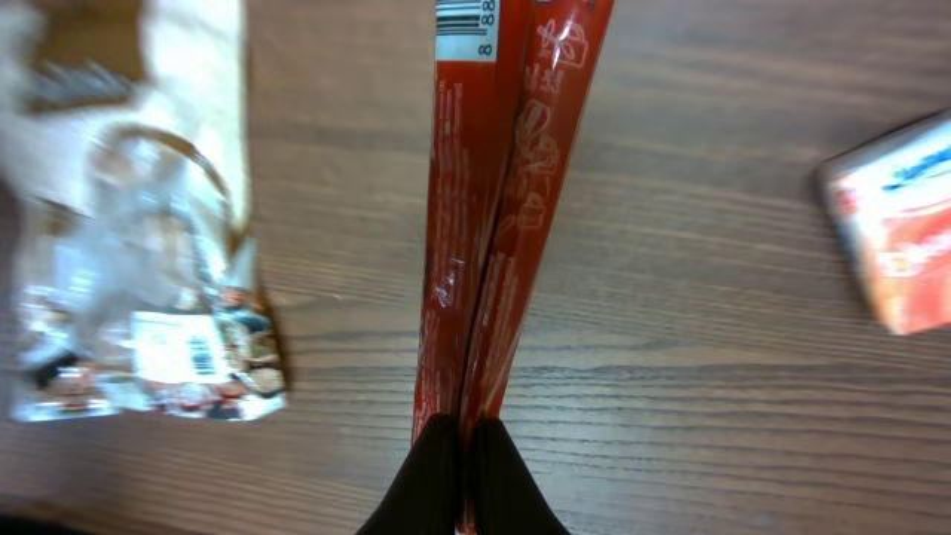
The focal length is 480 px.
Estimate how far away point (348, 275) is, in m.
0.258
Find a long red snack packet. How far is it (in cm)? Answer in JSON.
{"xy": [483, 28], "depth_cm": 7.4}
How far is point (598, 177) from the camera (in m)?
0.221
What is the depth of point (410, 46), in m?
0.221
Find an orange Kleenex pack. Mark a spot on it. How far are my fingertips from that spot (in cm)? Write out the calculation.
Where the fingertips would meet: pixel (470, 442), depth: about 9.5 cm
Orange Kleenex pack: pixel (886, 180), depth: about 17.7 cm
Ahead = object depth - fingertip depth = 17.7 - 9.5 = 8.2 cm
Right of the fingertips: about 15.4 cm
Down from the fingertips: about -6.6 cm
Straight-line distance = sqrt(ahead^2 + right^2 + down^2) = sqrt(8.2^2 + 15.4^2 + (-6.6)^2) = 18.7 cm
